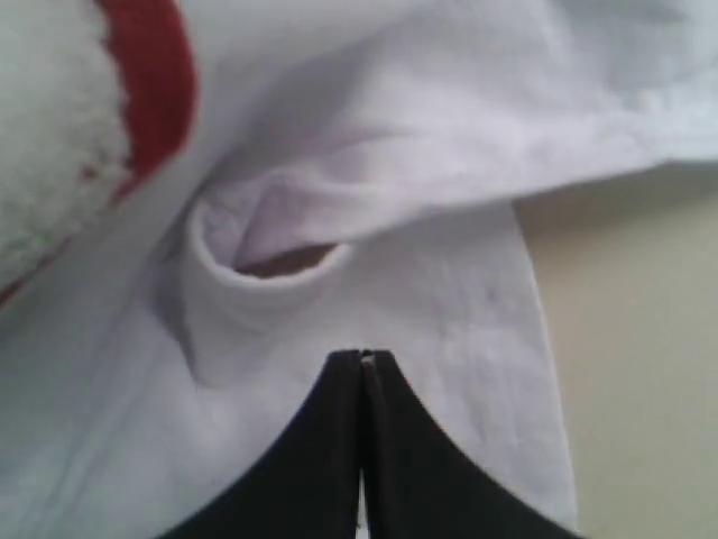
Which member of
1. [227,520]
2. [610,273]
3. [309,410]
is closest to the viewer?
[227,520]

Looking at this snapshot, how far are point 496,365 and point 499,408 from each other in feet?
0.038

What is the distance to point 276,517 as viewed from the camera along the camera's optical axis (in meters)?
0.062

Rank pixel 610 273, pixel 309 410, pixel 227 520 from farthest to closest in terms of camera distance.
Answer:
pixel 610 273 > pixel 309 410 > pixel 227 520

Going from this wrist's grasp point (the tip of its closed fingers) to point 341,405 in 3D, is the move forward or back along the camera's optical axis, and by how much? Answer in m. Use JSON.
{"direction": "back", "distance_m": 0.029}

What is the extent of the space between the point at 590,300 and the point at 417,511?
10.2 centimetres

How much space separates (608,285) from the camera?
0.479 feet

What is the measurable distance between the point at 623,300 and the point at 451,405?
2.11 inches

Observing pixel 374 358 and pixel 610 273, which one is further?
pixel 610 273

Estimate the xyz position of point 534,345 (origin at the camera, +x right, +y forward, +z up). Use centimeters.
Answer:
(4.9, 15.3, -2.8)

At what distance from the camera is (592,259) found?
0.145 m

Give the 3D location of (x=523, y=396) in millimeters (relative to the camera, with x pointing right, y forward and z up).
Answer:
(46, 154, -42)

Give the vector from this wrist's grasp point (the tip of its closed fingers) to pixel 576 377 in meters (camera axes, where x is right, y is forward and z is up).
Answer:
(0.058, 0.033, -0.005)

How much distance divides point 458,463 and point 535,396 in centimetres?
8.7

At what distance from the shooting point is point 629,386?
0.151 m

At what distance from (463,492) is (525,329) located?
0.092 metres

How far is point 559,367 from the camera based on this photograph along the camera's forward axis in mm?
153

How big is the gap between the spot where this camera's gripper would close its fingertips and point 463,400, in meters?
0.046

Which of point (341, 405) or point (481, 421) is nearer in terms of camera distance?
point (341, 405)

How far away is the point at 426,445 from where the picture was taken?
0.261 feet

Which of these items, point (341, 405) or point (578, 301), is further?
point (578, 301)

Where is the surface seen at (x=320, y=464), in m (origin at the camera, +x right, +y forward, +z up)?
(-0.005, 0.074, -0.029)

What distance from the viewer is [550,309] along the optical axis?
15.0 centimetres

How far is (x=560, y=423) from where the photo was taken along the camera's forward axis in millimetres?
155

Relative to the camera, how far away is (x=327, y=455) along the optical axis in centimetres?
7.7

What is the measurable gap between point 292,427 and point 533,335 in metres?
0.090
